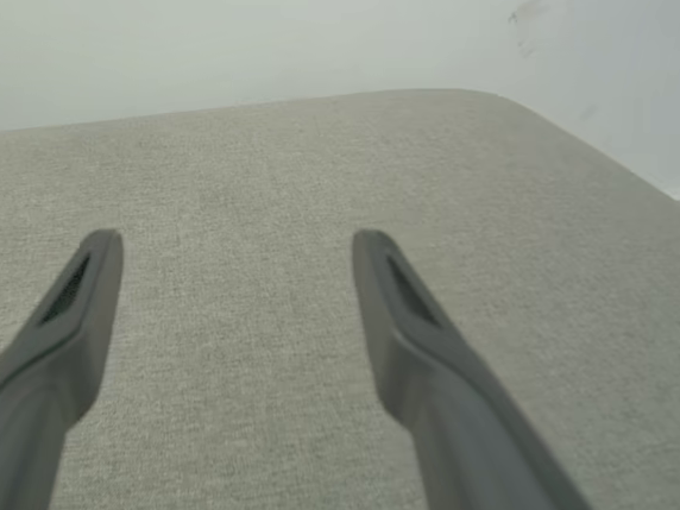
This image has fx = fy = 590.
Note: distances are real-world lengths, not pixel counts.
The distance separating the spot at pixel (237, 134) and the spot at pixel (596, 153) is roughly 268mm.
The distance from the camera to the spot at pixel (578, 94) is 795mm.
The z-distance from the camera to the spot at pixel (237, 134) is 445mm.
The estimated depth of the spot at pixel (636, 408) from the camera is 269mm.
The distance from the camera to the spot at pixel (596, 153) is 468mm.
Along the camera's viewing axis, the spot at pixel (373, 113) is 493mm out.
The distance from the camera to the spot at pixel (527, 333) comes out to 293mm.
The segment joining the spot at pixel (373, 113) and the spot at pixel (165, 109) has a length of 286mm.
